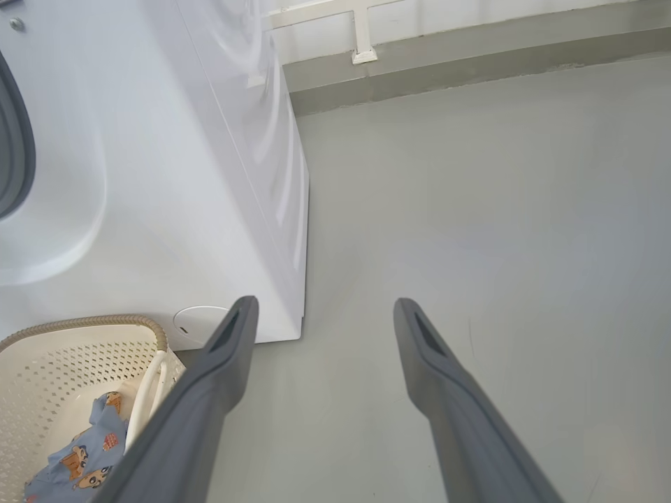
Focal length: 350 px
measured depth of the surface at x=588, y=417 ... 39 cm
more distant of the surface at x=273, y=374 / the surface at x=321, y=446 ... the surface at x=273, y=374
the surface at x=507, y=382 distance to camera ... 43 cm
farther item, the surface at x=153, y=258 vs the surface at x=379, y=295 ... the surface at x=379, y=295
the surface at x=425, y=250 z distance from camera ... 59 cm
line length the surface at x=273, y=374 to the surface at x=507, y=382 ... 31 cm
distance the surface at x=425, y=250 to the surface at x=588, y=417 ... 31 cm
